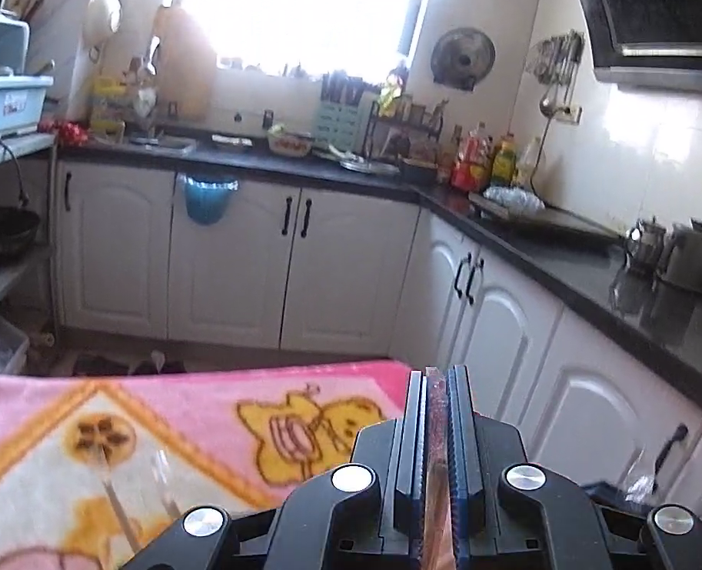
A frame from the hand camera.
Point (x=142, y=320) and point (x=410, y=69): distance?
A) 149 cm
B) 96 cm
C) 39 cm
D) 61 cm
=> A
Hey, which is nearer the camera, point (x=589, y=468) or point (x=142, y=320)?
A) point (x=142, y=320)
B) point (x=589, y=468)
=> B
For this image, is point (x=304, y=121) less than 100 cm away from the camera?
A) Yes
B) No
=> B
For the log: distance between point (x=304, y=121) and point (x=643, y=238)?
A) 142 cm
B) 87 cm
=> A
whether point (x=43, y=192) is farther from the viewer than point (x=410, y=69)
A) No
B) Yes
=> A
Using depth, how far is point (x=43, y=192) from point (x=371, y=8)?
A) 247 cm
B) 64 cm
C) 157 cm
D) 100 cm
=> C
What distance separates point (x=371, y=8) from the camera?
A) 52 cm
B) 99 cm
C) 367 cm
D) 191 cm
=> D
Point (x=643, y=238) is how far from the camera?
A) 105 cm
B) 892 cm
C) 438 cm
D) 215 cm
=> A
